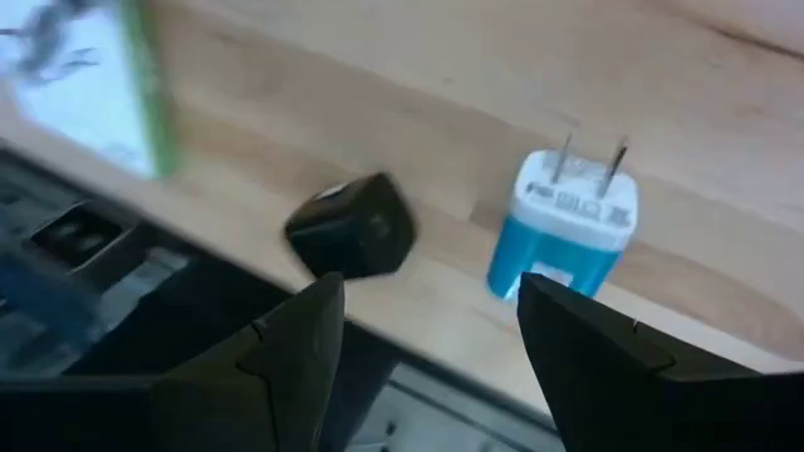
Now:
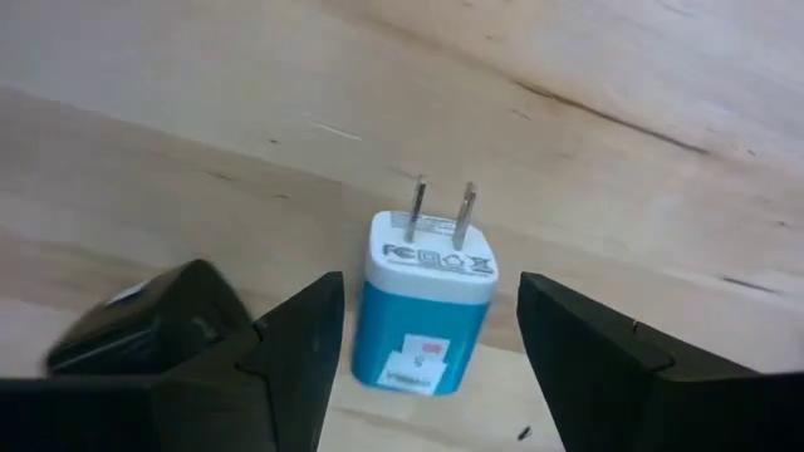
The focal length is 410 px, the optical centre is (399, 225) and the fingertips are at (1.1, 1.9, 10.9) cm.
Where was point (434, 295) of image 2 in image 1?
[566, 234]
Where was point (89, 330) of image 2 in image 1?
[307, 215]
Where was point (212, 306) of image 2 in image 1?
[389, 210]
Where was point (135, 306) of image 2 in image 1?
[335, 203]
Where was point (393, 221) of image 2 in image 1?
[546, 161]
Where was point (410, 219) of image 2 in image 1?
[558, 163]
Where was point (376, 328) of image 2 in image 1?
[510, 252]
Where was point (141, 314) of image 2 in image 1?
[339, 209]
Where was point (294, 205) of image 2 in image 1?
[463, 136]
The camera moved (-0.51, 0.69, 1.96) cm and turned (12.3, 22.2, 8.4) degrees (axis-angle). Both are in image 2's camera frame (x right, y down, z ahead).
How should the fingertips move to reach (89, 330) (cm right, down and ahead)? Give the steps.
Same point in image 1: (307, 215)
Lens distortion: small, but there's too little parallax to triangulate reliably
Depth ≈ 10.4 cm
Right of the camera = (x - centre x) * depth / focal length = (89 - 399) * 10.4 / 410 = -7.9 cm
Down from the camera = (y - centre y) * depth / focal length = (330 - 225) * 10.4 / 410 = 2.7 cm
From the fingertips = (right, down, depth) - fingertips = (-7.9, 2.7, 10.4) - (1.1, 1.9, 10.9) = (-9.0, 0.8, -0.5) cm
Between the fingers? no
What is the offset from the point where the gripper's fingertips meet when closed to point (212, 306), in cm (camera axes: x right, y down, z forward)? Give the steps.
Same point in image 1: (389, 210)
Lens distortion: small
Without the rotation = (389, 210) rotated by (-12.3, -22.2, -8.4) degrees = (223, 317)
Shift in x = 223 - 212 = 11 px
Pixels from centre = 223 - 399 = -176 px
Depth = (focal length * move right - pixels from centre * move ahead) / shift = (410 * (-0.51) - (-176) * 1.96) / 11 = (-209.1 - (-344.96)) / 11 = 135.86 / 11 = 12.4 cm
Right of the camera = (x - centre x) * depth / focal length = (212 - 399) * 12.4 / 410 = -5.7 cm
Down from the camera = (y - centre y) * depth / focal length = (306 - 225) * 12.4 / 410 = 2.4 cm
From the fingertips = (right, down, depth) - fingertips = (-5.7, 2.4, 12.4) - (1.1, 1.9, 10.9) = (-6.8, 0.5, 1.5) cm
Between the fingers? no
